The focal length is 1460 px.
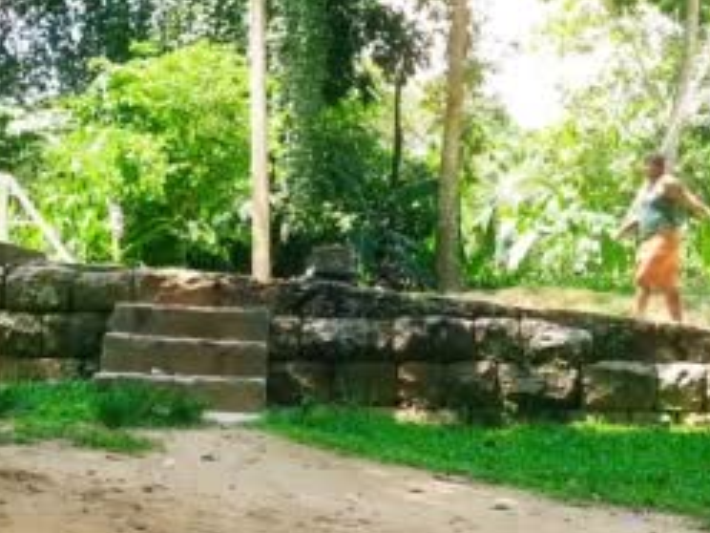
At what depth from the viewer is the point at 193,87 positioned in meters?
17.1

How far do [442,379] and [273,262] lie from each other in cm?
808

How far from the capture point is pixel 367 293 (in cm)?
1142

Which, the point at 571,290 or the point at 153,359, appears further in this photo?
the point at 571,290

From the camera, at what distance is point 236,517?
620 centimetres

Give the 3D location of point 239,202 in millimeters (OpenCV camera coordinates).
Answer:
(-1413, -788, 17778)

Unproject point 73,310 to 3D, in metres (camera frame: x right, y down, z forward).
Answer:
(-2.17, 0.34, 11.31)

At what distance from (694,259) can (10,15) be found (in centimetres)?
1060

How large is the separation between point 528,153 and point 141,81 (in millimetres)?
12353

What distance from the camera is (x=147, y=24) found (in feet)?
69.3

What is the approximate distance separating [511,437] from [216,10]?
1193cm

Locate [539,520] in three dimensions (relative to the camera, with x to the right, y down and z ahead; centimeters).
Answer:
(92, 126, 733)

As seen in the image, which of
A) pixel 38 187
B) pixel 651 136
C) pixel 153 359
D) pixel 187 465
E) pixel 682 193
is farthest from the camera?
pixel 651 136

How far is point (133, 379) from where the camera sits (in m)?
10.2

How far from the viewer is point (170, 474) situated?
23.8 feet

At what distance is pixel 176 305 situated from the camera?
11.2 meters

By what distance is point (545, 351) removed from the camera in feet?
37.4

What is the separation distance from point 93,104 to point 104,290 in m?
6.40

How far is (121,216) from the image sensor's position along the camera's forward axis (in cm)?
1585

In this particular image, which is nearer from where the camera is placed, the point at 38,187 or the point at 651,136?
the point at 38,187

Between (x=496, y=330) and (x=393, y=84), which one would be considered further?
(x=393, y=84)

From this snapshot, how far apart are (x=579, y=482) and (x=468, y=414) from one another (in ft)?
9.73

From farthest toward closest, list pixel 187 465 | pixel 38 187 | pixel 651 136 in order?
1. pixel 651 136
2. pixel 38 187
3. pixel 187 465
